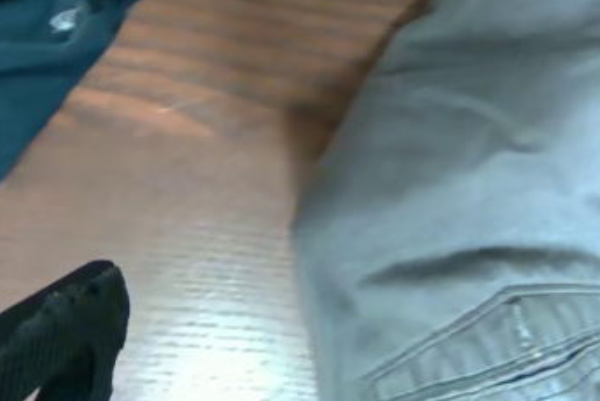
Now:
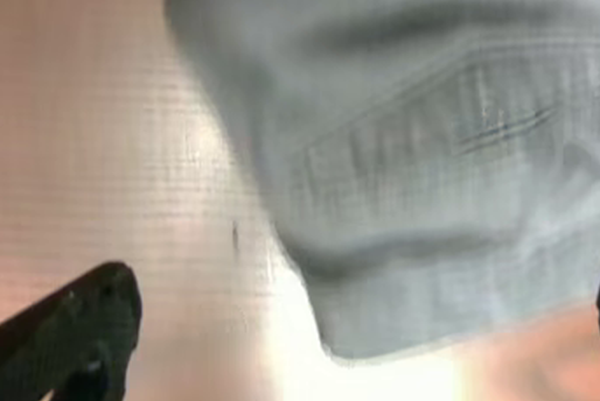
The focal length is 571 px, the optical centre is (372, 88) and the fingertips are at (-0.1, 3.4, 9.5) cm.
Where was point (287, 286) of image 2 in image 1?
out of view
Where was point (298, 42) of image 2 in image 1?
[374, 279]
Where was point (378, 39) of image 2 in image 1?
[437, 277]
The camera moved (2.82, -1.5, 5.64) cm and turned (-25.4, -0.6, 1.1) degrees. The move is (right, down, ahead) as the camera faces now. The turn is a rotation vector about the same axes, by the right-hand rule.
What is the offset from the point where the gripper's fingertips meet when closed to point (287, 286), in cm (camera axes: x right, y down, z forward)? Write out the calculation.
Same point in image 1: out of view, so can't triangulate
Depth ≈ 23.7 cm
Right of the camera = (x − centre x) × depth ÷ focal length = (287 − 372) × 23.7 ÷ 571 = -3.5 cm
Down from the camera = (y − centre y) × depth ÷ focal length = (286 − 88) × 23.7 ÷ 571 = 8.2 cm
Offset = (right, down, depth) − fingertips = (-3.5, 8.2, 23.7) − (-0.1, 3.4, 9.5) = (-3.4, 4.8, 14.2) cm
Between the fingers? no
